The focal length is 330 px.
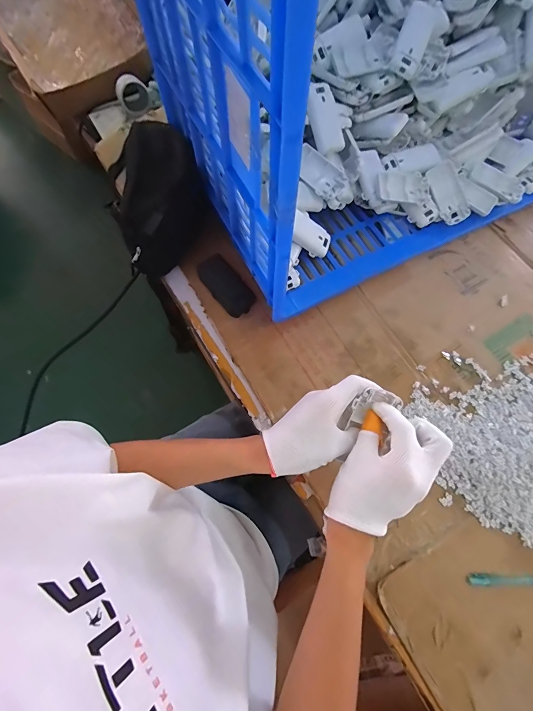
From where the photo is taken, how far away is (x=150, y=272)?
57.2 centimetres

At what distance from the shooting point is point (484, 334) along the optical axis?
1.683 ft

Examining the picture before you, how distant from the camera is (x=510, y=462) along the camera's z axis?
1.384 feet

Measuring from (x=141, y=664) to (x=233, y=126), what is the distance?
48.5 cm

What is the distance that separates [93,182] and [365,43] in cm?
134.5

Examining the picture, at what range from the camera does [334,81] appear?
49.4cm

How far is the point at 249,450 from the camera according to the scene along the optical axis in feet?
1.145

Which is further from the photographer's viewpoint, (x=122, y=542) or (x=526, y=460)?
(x=526, y=460)

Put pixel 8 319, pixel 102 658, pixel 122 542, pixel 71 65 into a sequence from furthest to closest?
1. pixel 8 319
2. pixel 71 65
3. pixel 122 542
4. pixel 102 658

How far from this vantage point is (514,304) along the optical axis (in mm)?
534

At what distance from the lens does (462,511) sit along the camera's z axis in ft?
1.412

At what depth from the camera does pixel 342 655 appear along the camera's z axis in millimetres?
303

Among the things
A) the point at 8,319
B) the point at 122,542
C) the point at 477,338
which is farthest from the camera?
the point at 8,319

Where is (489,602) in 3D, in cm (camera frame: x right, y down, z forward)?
(26.6, 29.4, 39.6)

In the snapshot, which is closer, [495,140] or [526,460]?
[526,460]

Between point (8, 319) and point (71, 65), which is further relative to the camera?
point (8, 319)

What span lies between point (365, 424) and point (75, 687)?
0.965 ft

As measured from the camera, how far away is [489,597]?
0.397 meters

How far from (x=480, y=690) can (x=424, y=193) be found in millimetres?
655

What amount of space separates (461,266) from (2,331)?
2077 mm

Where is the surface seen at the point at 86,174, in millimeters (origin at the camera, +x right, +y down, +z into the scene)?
(-767, -771, 1411)

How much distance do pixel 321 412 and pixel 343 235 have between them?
13.43 inches

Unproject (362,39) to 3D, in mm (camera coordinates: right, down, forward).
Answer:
(141, -466, 488)
